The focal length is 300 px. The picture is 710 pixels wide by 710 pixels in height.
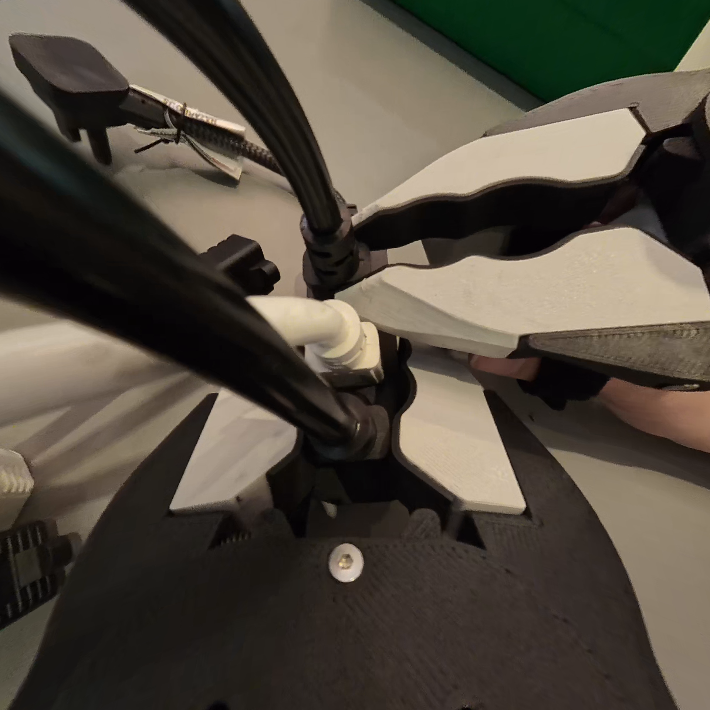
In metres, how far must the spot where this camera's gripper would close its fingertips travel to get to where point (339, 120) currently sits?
0.168

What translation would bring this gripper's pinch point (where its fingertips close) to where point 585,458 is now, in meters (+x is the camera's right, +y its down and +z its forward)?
(0.123, 0.064, 0.015)

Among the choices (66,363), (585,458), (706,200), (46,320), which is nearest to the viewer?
(66,363)

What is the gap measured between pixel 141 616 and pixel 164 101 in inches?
8.14

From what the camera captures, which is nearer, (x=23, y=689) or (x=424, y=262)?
(x=23, y=689)

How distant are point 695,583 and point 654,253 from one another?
18.2cm

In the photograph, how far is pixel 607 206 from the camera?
0.317ft

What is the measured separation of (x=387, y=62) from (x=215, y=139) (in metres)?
0.170

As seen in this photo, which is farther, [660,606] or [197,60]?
[660,606]

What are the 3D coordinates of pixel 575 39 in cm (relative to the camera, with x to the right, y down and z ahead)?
(15.7, -22.4, 21.2)

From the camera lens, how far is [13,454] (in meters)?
0.115

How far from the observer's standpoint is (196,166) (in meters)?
0.177

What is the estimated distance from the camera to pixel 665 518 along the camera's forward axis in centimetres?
15.5

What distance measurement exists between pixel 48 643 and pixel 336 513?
0.099m

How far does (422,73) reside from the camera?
0.786 ft

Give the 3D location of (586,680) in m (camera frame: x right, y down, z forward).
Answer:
(0.030, 0.042, 0.039)

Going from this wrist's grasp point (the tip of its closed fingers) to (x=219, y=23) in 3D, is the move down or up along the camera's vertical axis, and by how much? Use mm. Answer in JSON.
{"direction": "up", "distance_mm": 27}

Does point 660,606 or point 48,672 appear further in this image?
point 660,606

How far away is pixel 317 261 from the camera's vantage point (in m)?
0.084

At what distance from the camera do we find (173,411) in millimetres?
134

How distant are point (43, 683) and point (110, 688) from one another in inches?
0.49

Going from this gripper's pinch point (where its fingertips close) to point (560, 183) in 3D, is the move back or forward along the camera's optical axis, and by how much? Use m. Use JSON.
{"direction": "back", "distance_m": 0.061}

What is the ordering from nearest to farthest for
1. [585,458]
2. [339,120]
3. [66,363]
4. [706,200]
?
[66,363] → [706,200] → [585,458] → [339,120]

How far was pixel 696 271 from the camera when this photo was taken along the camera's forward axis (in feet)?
0.228

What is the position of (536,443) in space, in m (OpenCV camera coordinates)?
(0.046, 0.022, 0.075)

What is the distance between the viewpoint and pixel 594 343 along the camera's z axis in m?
0.070
